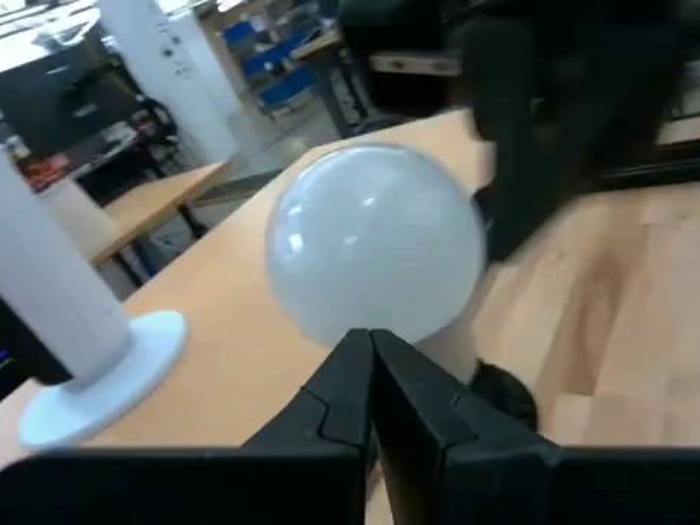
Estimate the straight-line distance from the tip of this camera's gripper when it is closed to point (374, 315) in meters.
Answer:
0.013

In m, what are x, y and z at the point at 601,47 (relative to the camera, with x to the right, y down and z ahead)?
(0.081, -0.069, 0.156)

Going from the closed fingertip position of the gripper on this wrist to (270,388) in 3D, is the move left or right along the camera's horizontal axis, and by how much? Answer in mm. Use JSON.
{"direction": "left", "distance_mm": 99}

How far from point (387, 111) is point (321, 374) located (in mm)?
186

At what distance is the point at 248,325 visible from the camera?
27.66 inches

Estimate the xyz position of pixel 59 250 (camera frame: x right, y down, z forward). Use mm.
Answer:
(-417, -18, 652)

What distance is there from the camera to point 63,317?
25.42 inches

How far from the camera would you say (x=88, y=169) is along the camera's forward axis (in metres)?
2.256

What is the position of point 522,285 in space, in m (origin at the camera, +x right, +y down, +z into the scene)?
(0.189, 0.025, 0.527)

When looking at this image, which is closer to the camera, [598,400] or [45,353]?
[598,400]

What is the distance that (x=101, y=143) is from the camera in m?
2.343

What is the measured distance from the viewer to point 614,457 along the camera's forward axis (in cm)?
3.5

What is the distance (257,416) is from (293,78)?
17.257ft

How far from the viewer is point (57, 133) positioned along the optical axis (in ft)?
7.337

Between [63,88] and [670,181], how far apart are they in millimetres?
2535

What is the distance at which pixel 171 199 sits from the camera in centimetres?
159.1

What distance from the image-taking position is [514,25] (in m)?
0.165

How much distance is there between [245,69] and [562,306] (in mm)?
5565

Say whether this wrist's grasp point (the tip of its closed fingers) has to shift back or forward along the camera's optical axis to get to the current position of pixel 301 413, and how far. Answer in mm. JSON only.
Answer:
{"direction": "back", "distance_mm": 44}

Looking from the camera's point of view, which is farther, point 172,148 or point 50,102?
point 172,148

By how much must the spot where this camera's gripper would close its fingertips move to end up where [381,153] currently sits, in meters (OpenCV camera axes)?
(0.004, -0.052, 0.028)

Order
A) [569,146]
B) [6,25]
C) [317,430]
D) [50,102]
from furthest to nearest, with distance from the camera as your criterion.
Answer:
[6,25] > [50,102] > [569,146] > [317,430]

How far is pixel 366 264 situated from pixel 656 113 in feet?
0.390

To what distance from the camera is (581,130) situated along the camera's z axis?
15.4 cm

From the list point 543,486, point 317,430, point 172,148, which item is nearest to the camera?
point 543,486

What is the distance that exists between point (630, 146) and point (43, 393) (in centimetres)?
87.5
